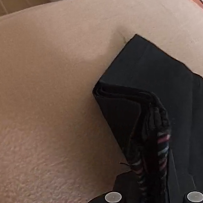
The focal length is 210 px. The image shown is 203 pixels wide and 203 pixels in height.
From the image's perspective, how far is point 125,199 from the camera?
8.2 cm

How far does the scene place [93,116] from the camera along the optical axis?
154 millimetres

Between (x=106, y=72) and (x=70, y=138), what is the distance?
2.64 inches

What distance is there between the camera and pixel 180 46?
26.4 cm

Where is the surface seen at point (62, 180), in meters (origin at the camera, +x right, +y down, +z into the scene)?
(-0.025, 0.046, 0.119)

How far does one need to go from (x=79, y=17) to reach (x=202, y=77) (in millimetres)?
163

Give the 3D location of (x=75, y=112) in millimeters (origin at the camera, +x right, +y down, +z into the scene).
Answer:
(-19, 7, 151)

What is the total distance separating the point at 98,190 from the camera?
12.3 cm

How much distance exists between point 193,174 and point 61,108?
109 millimetres

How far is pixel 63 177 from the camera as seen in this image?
12.1cm

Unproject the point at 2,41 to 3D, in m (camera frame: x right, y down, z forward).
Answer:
(-0.086, -0.049, 0.161)

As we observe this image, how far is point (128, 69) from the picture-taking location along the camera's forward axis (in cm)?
18.8

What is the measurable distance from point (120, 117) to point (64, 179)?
5.6cm

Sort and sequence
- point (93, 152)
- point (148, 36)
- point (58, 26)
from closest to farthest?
point (93, 152) → point (58, 26) → point (148, 36)

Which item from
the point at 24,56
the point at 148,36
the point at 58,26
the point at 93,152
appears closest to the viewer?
the point at 93,152

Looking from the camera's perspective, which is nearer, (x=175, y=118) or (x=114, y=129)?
(x=114, y=129)

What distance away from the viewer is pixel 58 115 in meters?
0.144

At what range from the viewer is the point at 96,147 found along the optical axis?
141 millimetres

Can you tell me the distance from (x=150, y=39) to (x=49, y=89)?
146 millimetres

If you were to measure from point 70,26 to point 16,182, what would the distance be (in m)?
0.152

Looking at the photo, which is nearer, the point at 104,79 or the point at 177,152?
the point at 177,152

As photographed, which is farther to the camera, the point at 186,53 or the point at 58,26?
the point at 186,53

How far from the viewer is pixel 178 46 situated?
261 mm
